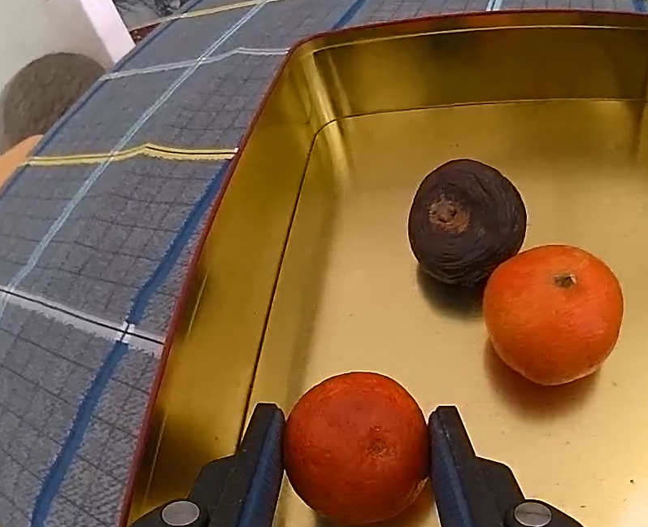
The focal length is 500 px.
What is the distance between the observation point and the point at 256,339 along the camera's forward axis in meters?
0.164

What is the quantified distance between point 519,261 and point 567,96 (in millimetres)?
123

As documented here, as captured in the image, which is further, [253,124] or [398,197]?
[398,197]

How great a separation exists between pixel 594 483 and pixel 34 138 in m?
0.958

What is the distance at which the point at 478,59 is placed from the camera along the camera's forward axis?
199mm

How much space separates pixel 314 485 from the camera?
0.338 ft

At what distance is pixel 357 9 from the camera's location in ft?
1.095

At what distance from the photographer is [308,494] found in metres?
0.105

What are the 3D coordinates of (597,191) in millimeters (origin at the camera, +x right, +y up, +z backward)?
(104, 29, -170)

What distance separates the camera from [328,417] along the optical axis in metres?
0.106

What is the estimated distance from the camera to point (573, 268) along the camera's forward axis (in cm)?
11.8

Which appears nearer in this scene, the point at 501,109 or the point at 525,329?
the point at 525,329

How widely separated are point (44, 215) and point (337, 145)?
0.189 m

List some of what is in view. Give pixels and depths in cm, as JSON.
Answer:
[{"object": "dark orange mandarin", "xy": [355, 447], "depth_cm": 10.2}, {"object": "brown wrinkled fruit", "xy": [467, 222], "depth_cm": 14.9}]

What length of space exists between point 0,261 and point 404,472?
0.910 feet

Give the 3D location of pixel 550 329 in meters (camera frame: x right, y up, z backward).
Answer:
(0.056, -0.016, -0.115)

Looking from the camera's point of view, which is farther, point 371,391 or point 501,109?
point 501,109

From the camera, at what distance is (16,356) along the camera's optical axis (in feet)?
0.676
